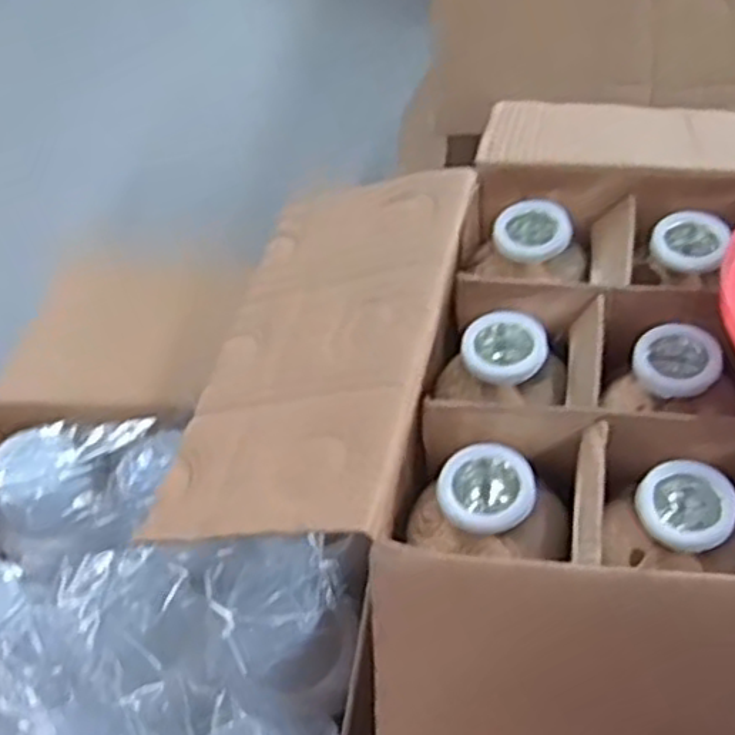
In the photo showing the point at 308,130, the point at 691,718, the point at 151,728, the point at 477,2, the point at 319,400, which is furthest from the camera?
the point at 308,130

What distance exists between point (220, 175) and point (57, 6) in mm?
623

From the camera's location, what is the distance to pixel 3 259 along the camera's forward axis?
1.85m

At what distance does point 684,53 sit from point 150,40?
134.0 cm

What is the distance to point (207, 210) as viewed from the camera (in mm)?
1845

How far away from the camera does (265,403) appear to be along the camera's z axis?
621 mm

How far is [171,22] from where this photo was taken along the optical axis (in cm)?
193.7

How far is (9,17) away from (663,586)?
2.04m

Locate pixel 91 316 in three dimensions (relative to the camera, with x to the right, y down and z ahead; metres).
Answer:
(-0.273, -0.048, 0.936)

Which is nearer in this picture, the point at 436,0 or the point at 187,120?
the point at 436,0

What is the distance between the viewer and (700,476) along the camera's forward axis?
50.9 cm

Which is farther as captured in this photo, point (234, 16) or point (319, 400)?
point (234, 16)

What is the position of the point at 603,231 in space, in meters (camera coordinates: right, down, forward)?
(0.191, -0.108, 0.708)

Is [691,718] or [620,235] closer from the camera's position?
[691,718]

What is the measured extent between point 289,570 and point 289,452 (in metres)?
0.20

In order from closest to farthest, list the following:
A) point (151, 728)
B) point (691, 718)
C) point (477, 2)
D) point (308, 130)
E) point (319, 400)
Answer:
1. point (691, 718)
2. point (319, 400)
3. point (151, 728)
4. point (477, 2)
5. point (308, 130)

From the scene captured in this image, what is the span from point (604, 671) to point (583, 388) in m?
0.19

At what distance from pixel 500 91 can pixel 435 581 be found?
63.4 cm

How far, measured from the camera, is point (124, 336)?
0.92 metres

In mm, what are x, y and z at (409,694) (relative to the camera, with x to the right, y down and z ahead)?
(26, 198, 524)

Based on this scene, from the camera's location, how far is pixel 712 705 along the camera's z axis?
0.49 meters

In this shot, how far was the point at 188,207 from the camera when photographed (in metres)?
1.85

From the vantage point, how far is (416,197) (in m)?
0.72
